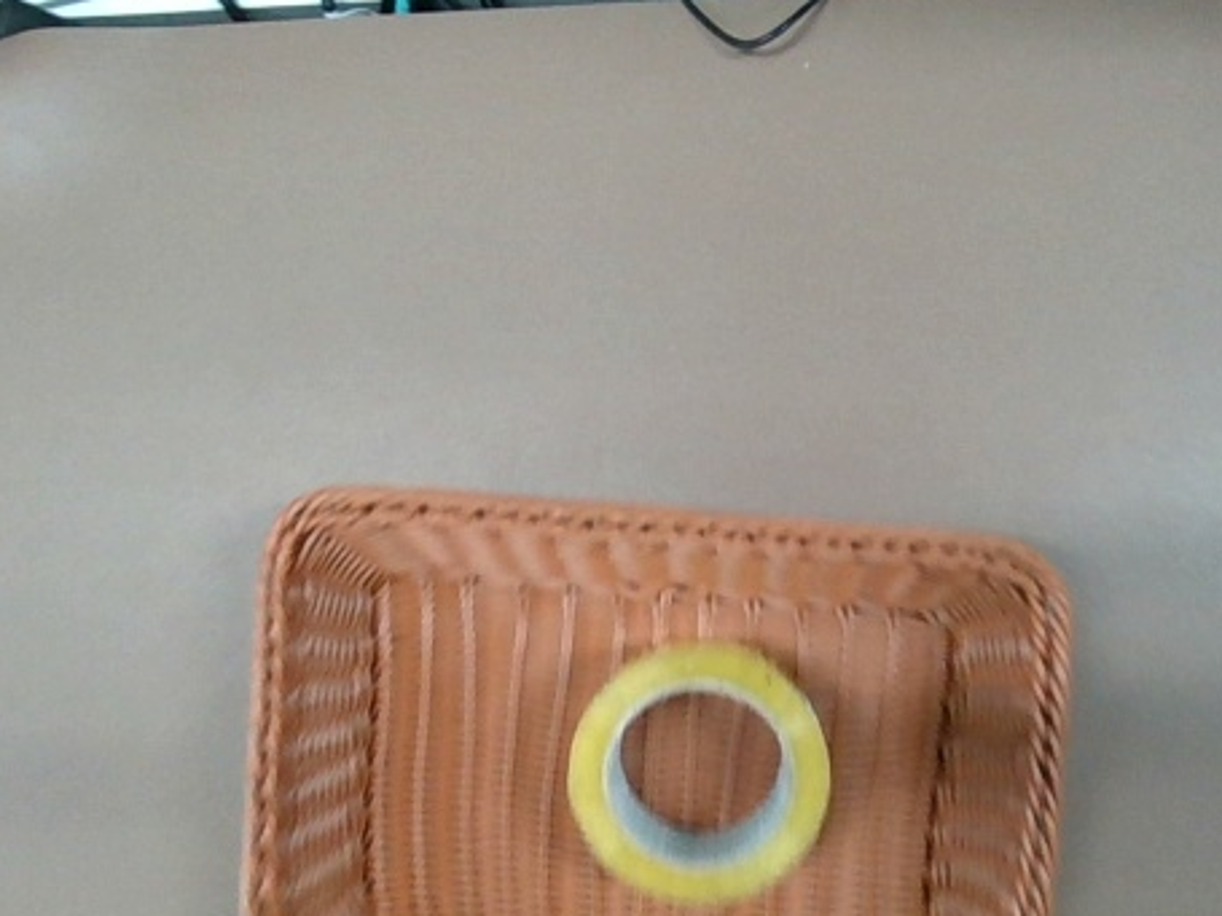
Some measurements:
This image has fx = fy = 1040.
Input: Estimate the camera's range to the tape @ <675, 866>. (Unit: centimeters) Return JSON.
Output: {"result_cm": 45.6}
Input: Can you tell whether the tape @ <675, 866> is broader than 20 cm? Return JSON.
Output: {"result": false}
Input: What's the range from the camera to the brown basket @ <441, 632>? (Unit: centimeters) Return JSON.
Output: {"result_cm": 50.4}
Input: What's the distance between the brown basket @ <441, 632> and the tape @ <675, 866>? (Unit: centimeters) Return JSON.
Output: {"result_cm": 15.8}
